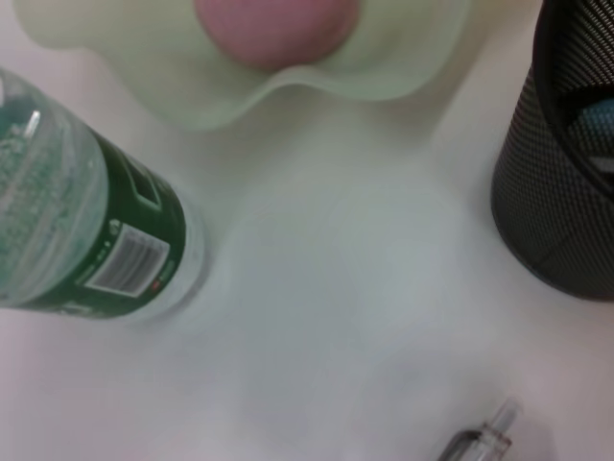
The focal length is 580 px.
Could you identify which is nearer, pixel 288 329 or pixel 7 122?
pixel 7 122

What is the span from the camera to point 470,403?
20.6cm

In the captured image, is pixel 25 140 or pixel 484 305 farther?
pixel 484 305

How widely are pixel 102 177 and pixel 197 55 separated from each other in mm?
102

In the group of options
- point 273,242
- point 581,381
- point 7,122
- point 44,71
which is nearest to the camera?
point 7,122

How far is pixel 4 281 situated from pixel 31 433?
117 mm

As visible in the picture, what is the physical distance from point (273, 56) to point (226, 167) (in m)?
0.049

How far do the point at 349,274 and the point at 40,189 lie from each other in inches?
4.70

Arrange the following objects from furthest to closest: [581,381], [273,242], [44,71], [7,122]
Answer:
[44,71], [273,242], [581,381], [7,122]

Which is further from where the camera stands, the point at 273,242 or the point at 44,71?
the point at 44,71

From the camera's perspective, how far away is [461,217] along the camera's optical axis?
0.221 metres

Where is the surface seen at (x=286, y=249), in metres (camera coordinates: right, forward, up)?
(-0.011, 0.230, -0.007)

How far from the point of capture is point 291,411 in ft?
0.708

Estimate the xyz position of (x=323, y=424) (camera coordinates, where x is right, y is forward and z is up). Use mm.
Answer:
(4, 213, -70)

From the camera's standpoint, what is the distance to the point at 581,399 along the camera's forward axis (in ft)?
0.655

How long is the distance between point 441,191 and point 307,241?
0.183ft

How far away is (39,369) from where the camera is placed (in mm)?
237

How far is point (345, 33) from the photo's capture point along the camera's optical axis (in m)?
0.236

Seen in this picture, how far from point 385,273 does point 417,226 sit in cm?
2.2

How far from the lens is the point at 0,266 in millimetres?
139

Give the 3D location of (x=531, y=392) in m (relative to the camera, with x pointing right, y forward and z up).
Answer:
(0.076, 0.203, -0.056)

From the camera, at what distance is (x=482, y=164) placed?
8.82 inches

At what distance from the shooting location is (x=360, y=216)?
22.8 cm
